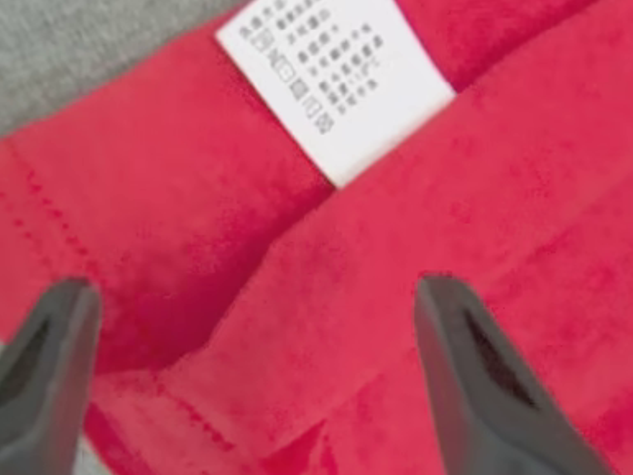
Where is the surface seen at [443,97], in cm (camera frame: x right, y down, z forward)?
(1.9, -2.2, 12.8)

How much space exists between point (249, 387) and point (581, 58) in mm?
74

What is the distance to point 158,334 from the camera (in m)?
0.124

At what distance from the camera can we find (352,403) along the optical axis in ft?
0.441

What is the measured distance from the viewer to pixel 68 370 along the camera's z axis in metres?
0.088

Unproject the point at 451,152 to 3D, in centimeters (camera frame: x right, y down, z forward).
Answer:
(2.1, -1.4, 13.0)

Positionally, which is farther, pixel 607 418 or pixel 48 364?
pixel 607 418

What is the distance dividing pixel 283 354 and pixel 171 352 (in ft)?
0.056

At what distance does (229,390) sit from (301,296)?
0.70 inches

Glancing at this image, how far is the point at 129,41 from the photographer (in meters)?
0.114

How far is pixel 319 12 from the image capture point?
4.61 inches

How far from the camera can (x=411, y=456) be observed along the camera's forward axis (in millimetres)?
143

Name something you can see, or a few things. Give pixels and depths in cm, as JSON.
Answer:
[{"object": "hem", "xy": [43, 219], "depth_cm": 11.5}]

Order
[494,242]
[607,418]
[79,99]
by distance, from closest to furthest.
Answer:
1. [79,99]
2. [494,242]
3. [607,418]

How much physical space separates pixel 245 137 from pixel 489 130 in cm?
3.9

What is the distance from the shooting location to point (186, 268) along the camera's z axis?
0.124m

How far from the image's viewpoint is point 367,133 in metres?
0.125

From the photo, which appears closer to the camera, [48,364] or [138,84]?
[48,364]
